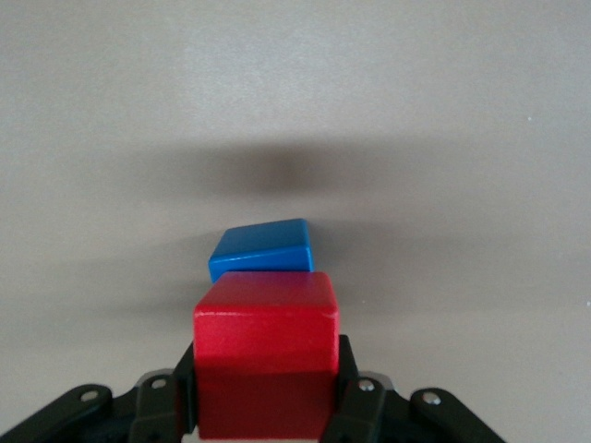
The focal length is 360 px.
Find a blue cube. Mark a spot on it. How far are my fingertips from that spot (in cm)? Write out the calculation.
Where the fingertips would meet: at (274, 353), depth ≈ 16.4 cm
Blue cube: at (260, 247), depth ≈ 17.5 cm
Forward = object depth − fingertip depth = 17.5 − 16.4 = 1.1 cm
Right of the fingertips ≈ -0.7 cm
Down from the fingertips ≈ -4.8 cm
Distance = √(forward² + right² + down²) = √(1.1² + (-0.7)² + (-4.8)²) = 5.0 cm
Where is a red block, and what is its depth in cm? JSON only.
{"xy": [266, 365], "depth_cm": 12.3}
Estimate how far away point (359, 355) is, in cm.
24.1
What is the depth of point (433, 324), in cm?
23.6
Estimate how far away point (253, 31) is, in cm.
18.5
